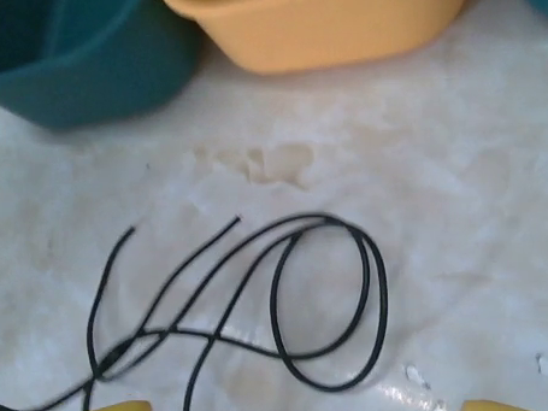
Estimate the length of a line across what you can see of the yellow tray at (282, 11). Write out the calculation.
True size ≈ 13.5 cm
Edge pixels: (178, 12), (457, 12)
Size in pixels = 457 - 178 = 279 px
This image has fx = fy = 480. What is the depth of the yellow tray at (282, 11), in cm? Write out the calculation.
Depth = focal length · true size / size in pixels = 480 · 13.5 / 279 = 23.2 cm
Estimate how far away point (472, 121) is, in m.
0.227
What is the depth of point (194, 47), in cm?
28.5
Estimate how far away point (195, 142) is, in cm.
28.1
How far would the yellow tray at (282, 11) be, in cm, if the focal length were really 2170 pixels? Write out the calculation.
Depth = focal length · true size / size in pixels = 2170 · 13.5 / 279 = 105.0 cm
